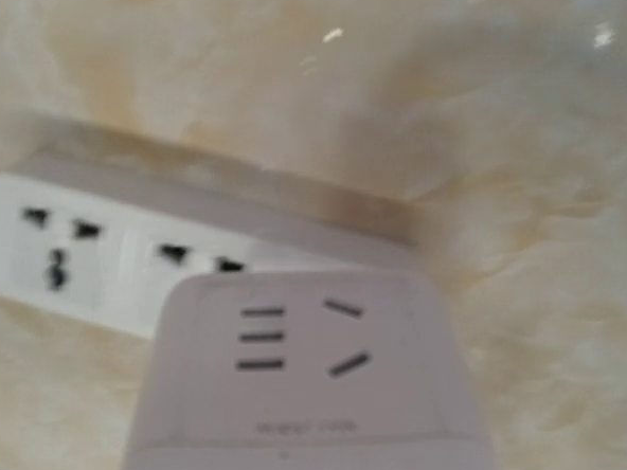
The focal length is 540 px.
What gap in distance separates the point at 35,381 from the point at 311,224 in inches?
6.03

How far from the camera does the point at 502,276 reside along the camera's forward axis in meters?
0.209

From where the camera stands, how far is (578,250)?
0.205 metres

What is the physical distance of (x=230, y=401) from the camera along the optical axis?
8.1cm

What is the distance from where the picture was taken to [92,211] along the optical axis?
17.0 centimetres

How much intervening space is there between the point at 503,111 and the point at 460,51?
0.089 ft

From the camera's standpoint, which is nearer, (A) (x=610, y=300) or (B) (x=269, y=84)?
(B) (x=269, y=84)

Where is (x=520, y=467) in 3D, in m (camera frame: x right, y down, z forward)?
(0.102, 0.114, 0.245)

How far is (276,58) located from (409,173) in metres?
0.063

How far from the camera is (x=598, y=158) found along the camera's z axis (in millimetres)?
192

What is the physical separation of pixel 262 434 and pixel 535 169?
15.8 centimetres

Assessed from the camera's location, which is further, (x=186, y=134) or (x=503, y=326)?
(x=503, y=326)

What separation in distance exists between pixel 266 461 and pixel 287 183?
13.5 cm

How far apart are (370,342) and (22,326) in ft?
0.626

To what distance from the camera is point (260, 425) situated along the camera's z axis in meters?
0.078

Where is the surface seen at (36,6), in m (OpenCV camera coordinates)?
(-0.101, -0.084, 0.175)

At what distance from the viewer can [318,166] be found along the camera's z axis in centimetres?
19.5

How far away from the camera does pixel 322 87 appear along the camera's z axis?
0.185 metres

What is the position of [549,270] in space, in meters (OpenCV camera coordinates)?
(0.095, 0.014, 0.208)

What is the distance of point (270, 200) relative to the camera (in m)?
0.200
